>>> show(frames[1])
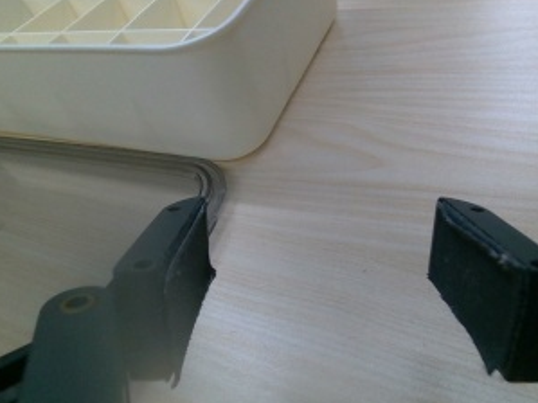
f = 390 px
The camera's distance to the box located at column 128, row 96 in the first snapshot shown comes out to 202 mm.
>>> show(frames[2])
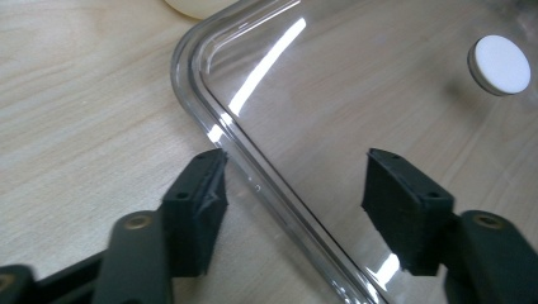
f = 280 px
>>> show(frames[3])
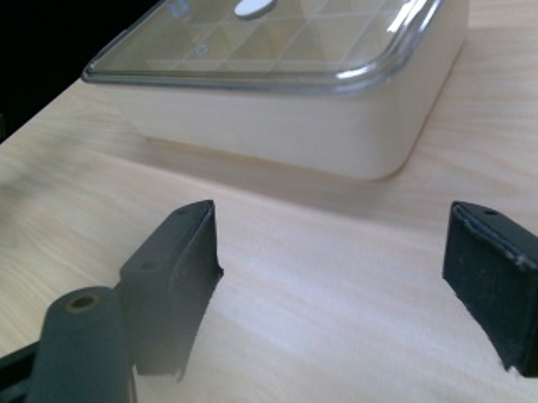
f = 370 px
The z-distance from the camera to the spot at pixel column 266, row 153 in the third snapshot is 270 mm.
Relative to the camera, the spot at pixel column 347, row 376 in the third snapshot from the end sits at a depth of 139 mm.
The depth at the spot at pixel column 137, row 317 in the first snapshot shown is 70 mm.
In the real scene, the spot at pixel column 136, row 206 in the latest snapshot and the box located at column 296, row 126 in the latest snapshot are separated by 167 mm, point to point.
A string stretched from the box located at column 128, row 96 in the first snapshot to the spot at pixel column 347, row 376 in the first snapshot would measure 166 mm.
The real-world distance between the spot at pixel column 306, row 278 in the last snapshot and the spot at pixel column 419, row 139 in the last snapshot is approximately 123 mm.
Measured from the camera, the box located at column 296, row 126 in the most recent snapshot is 222 mm away.
